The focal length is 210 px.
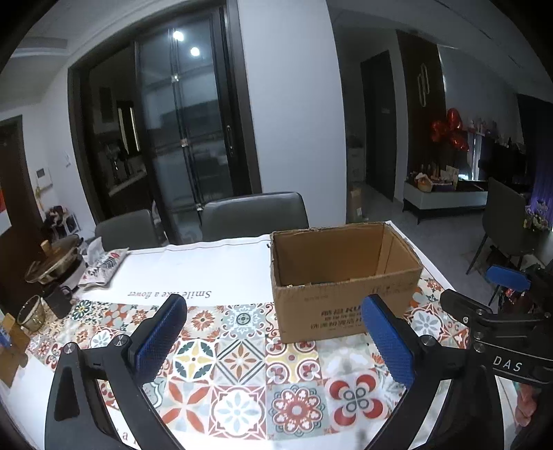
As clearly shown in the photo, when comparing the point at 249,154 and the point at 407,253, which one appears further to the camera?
the point at 249,154

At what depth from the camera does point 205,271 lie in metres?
0.56

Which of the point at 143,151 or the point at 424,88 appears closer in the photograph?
the point at 143,151

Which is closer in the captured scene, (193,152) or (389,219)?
(193,152)

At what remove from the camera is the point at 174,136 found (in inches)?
50.69

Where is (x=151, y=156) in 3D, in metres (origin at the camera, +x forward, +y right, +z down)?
(1.324, -0.921, -0.587)

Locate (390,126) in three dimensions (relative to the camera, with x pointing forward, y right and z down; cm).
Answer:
(225.6, 154.4, -144.3)

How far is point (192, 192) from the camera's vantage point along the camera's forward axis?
1.52 meters

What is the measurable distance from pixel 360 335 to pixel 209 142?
4.692 feet

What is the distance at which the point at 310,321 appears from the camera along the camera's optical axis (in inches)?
12.11

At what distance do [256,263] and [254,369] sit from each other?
0.30m

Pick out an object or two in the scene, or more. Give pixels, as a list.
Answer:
- mug (60, 301)
- box (345, 277)
- pot (57, 260)

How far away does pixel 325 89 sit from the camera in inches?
42.55

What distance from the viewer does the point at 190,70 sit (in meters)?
1.05

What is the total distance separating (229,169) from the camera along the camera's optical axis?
1.42 meters

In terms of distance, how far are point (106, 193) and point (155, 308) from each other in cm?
179.8

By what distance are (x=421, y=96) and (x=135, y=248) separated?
2.84 metres

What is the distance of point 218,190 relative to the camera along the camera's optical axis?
1521 mm
